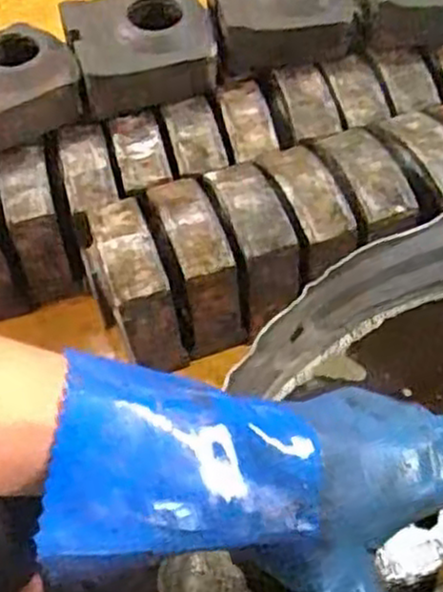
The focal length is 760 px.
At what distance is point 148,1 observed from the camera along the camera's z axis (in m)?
1.05

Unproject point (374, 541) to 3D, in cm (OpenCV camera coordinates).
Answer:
(7.1, 11.3, 34.8)

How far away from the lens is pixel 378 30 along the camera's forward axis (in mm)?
1069

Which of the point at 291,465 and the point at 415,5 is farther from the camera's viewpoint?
the point at 415,5

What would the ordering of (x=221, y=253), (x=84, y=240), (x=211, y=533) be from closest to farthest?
(x=211, y=533)
(x=221, y=253)
(x=84, y=240)

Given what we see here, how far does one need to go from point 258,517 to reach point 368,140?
71.4 centimetres

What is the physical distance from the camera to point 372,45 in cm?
107.8

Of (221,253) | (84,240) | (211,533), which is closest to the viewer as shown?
(211,533)

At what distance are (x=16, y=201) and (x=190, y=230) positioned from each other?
0.24 m

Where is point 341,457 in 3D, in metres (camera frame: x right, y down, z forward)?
(0.054, 0.073, 0.342)

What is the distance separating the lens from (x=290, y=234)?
0.90 m

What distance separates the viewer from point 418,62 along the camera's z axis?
1.06 meters

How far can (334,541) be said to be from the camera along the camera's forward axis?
337 mm

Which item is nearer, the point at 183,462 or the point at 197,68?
the point at 183,462

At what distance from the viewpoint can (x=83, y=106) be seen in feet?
3.37

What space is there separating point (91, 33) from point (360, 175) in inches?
15.91

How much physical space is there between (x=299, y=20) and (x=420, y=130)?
229 millimetres

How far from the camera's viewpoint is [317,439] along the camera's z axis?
0.35 metres

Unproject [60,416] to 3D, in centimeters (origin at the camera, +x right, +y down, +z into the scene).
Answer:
(-6.6, 4.9, 31.0)

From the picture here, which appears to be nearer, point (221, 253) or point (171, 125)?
point (221, 253)

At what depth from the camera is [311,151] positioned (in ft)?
3.25

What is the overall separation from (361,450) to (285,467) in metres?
0.04

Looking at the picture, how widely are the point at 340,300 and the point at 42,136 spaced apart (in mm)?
630
